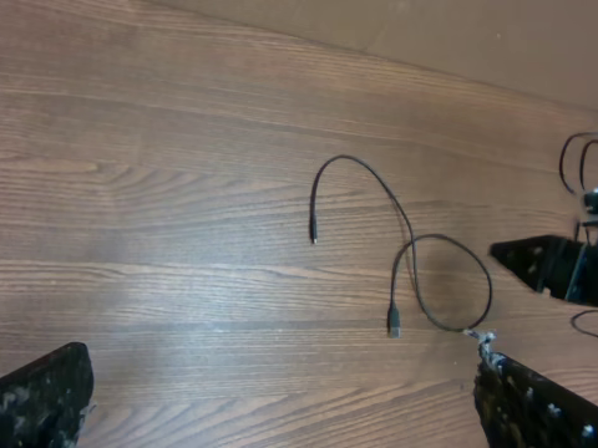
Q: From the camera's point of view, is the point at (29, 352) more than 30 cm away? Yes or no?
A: Yes
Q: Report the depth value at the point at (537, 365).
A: 68.3 cm
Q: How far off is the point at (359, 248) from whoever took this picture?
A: 60.6 cm
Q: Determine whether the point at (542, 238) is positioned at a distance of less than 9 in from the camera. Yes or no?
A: No
